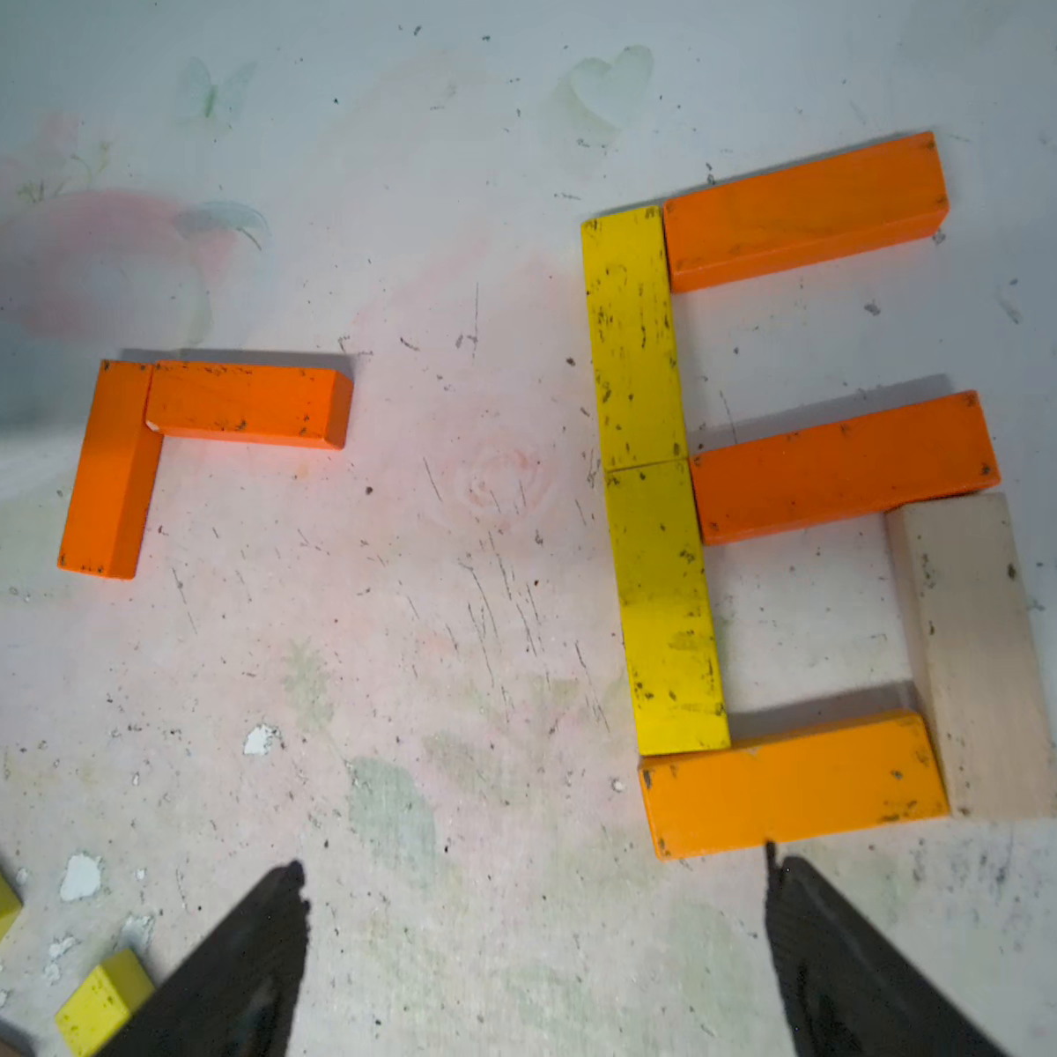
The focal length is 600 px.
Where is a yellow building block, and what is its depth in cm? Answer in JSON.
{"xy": [629, 302], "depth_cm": 21.6}
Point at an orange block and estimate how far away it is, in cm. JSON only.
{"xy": [863, 200], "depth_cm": 20.3}
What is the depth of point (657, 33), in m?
0.244
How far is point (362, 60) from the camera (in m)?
0.278
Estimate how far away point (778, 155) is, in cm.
22.6
